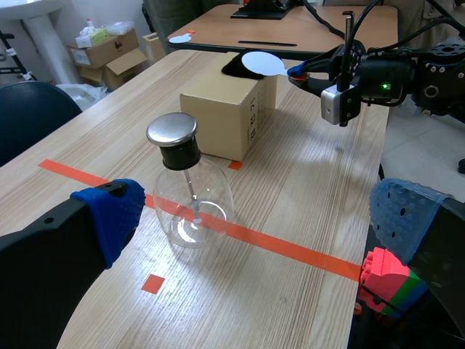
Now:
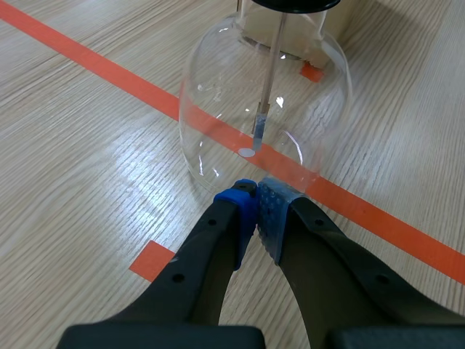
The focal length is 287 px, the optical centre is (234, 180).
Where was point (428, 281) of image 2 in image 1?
[295, 267]
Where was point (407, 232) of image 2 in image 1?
[285, 245]
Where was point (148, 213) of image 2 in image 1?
[148, 261]
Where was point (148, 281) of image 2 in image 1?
[151, 293]
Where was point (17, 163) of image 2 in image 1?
hidden
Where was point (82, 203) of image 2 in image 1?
[115, 263]
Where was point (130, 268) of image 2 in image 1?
[141, 288]
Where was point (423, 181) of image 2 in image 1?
[297, 216]
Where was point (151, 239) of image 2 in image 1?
[151, 273]
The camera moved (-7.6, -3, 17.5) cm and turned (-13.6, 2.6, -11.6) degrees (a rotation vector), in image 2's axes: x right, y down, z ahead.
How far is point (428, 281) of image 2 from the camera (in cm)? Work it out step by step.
Match in image 1: (295, 267)
Lens distortion: small
Without the rotation = (295, 267) rotated by (13.6, -2.6, 11.6) degrees = (268, 205)
Disparity in x = 268 - 428 = -160 px
Pixels from centre = 268 - 234 = 34 px
Depth = (focal length * move right - pixels from centre * move ahead) / disparity = (287 * (-7.6) - 34 * 17.5) / (-160) = (-2181.2 - 595) / (-160) = -2776.2 / (-160) = 17.4 cm
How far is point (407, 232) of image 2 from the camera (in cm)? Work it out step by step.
Match in image 1: (285, 245)
Lens distortion: small
Without the rotation = (285, 245) rotated by (13.6, -2.6, 11.6) degrees = (264, 183)
Disparity in x = 264 - 407 = -143 px
Pixels from centre = 264 - 234 = 30 px
Depth = (focal length * move right - pixels from centre * move ahead) / disparity = (287 * (-7.6) - 30 * 17.5) / (-143) = (-2181.2 - 525) / (-143) = -2706.2 / (-143) = 18.9 cm
